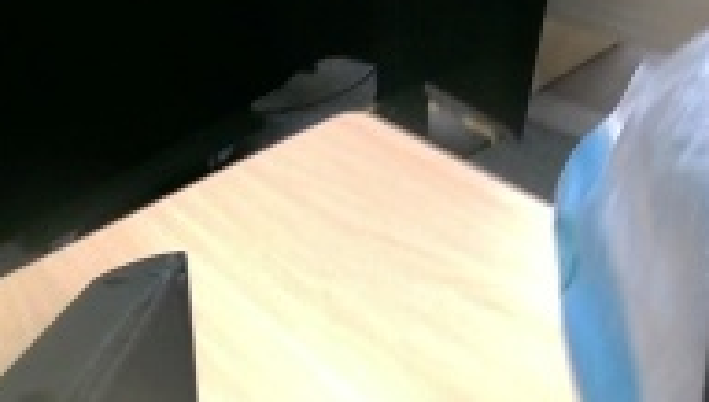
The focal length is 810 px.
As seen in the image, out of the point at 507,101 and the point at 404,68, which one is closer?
the point at 507,101

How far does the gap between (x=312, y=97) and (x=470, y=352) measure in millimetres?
1630

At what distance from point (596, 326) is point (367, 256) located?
0.39 metres

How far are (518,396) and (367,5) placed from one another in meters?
1.68

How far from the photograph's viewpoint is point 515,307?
20.35 inches

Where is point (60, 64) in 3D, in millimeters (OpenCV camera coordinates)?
(-551, -255, 1547)

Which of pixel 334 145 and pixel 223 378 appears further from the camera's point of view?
pixel 334 145

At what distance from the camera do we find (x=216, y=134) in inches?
74.92

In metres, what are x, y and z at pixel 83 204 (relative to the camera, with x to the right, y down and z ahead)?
(-0.571, 0.010, 1.714)

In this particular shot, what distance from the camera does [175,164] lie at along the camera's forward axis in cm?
184.0

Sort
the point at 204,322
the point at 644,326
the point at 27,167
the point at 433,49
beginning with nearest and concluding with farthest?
the point at 644,326
the point at 204,322
the point at 27,167
the point at 433,49

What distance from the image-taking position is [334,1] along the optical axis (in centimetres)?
195.8

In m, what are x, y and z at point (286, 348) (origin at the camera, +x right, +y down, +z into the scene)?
(-0.043, 0.094, 0.504)

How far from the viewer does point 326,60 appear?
2058 mm

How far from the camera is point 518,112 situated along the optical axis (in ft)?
5.47

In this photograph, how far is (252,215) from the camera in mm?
626

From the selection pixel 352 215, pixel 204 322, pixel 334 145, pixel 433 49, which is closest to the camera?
pixel 204 322

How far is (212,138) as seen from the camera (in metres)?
1.89

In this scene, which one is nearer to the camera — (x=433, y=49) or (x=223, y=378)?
(x=223, y=378)

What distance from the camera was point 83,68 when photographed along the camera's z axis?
1.58m

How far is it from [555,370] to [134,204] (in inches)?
57.99

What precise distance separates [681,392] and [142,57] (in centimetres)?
162.0

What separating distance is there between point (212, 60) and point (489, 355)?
141.7cm
